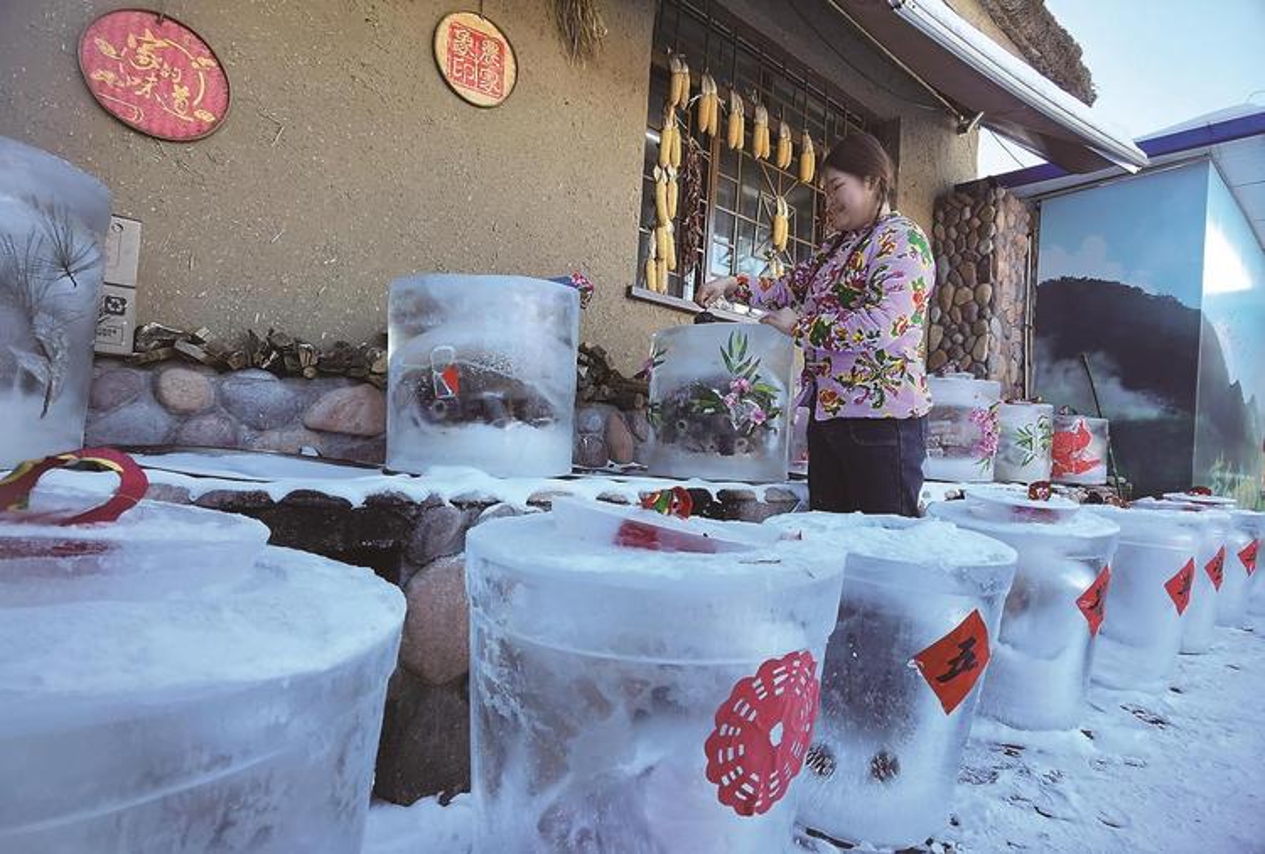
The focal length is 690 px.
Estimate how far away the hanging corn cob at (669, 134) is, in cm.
315.6
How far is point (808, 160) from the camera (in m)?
3.73
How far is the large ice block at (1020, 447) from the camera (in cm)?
303.9
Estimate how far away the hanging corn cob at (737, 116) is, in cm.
336.1
